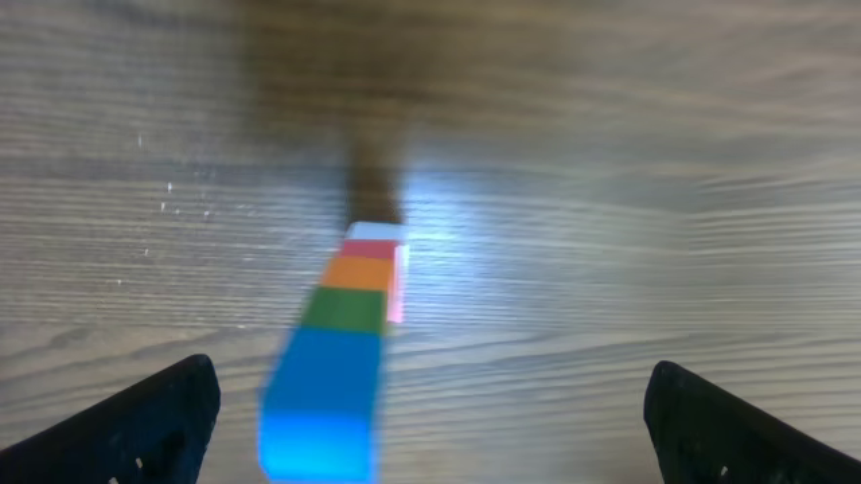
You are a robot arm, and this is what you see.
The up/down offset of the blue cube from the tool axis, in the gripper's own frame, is 6 millimetres down.
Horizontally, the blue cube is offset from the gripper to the left.
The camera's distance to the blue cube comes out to 103 millimetres.
